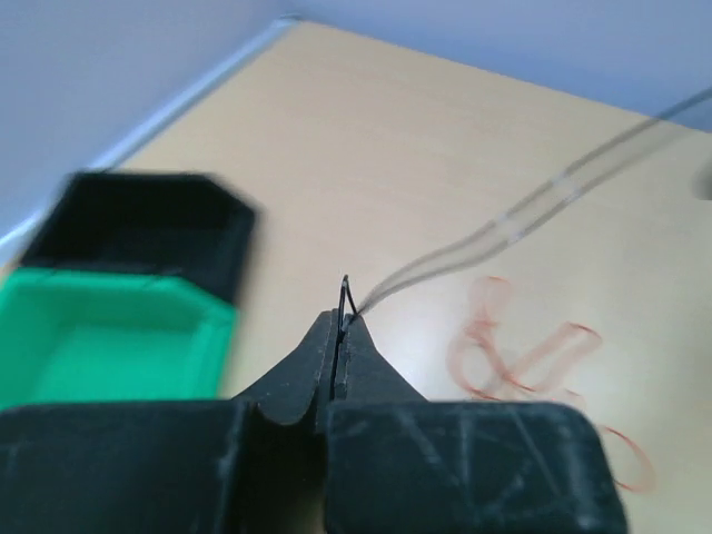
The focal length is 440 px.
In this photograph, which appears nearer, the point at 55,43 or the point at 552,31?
the point at 55,43

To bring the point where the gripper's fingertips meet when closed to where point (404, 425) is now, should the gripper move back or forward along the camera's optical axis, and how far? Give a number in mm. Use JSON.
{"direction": "back", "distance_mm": 117}

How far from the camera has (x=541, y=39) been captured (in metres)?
0.611

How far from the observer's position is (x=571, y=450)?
1.24 inches

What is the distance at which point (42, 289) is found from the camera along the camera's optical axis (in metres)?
0.355

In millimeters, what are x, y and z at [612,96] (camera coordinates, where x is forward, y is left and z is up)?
(618, -363, 254)

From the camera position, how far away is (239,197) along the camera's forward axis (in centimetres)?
43.2

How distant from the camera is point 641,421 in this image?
0.356m

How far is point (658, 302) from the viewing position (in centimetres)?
41.9

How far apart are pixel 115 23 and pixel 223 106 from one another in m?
0.151

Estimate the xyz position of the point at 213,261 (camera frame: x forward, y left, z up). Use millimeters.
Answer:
(446, 150, 12)

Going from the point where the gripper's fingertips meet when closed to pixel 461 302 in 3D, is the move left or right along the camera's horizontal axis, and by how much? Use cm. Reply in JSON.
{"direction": "right", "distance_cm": 10.4}

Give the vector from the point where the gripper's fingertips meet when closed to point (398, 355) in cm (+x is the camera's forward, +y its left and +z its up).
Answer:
(24.2, -4.1, -5.7)

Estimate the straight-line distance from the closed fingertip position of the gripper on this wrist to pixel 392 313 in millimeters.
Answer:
270

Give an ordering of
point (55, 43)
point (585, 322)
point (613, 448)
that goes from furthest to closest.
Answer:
point (55, 43) > point (585, 322) > point (613, 448)

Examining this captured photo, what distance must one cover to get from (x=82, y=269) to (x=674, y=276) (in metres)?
0.551

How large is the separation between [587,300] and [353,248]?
9.36 inches

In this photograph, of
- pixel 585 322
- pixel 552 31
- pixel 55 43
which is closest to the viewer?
pixel 585 322

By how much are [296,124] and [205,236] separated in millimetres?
210

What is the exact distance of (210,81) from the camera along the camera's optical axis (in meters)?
0.638

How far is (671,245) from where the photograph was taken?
17.98 inches

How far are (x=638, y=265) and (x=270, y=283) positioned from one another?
1.232 ft

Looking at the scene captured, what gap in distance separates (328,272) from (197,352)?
152 mm

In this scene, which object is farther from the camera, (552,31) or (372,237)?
(552,31)

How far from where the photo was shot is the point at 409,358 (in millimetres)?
390

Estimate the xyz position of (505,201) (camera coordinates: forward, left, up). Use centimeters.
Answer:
(49.4, -16.6, 8.1)

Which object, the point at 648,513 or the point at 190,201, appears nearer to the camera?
the point at 648,513
